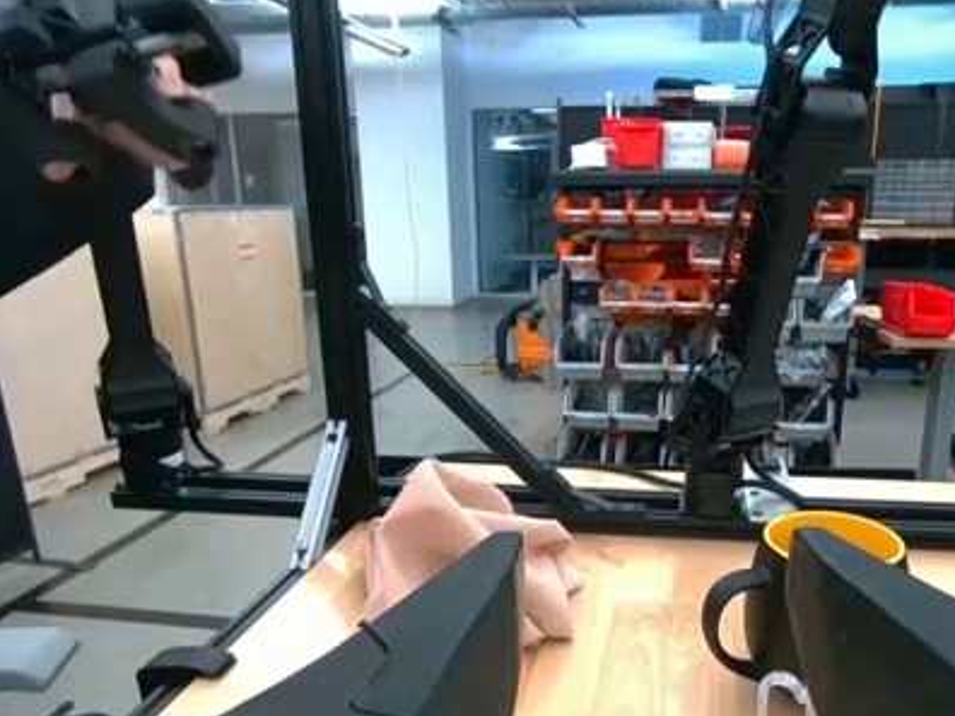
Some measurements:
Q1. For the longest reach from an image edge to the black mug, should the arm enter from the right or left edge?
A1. left

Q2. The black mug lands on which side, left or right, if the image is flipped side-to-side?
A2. left

